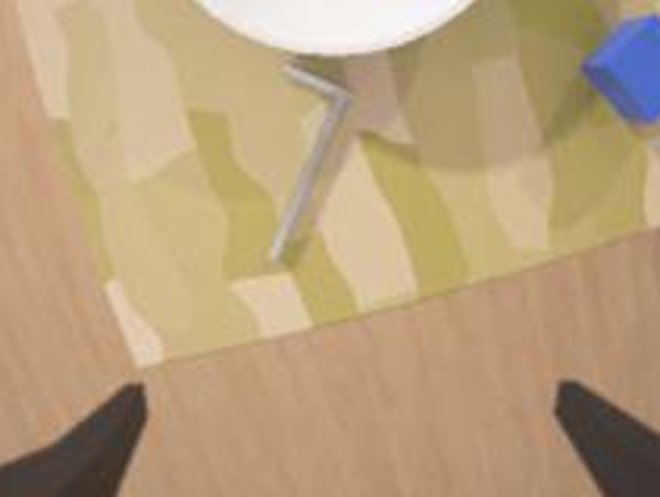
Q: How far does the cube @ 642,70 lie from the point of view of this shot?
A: 18.8 cm
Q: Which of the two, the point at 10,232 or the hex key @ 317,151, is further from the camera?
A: the point at 10,232
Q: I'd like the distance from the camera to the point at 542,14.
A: 21.2 cm
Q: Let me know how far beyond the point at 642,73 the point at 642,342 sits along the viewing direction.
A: 85.6 cm
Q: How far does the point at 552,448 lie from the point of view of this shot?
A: 111.5 cm
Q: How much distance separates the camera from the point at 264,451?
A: 114.5 cm
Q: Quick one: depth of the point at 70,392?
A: 114.0 cm
